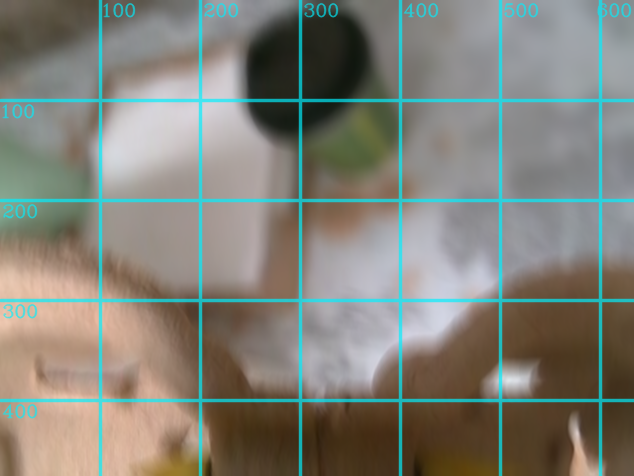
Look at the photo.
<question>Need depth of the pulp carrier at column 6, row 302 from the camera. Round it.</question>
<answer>~7 cm</answer>
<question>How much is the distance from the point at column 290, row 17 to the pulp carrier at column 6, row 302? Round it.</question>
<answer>~32 cm</answer>
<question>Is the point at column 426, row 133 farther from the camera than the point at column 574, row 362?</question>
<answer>Yes</answer>
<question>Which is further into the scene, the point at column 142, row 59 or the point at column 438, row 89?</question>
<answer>The point at column 142, row 59</answer>
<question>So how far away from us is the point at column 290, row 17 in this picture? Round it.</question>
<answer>~36 cm</answer>
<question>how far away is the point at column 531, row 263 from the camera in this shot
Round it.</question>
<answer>~37 cm</answer>
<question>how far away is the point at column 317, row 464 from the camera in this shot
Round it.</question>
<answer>~7 cm</answer>
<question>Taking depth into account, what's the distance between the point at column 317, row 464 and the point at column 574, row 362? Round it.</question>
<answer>~5 cm</answer>
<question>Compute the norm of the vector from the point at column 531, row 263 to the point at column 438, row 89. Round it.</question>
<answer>~15 cm</answer>
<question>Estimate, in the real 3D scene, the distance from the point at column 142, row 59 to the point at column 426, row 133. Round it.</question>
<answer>~34 cm</answer>
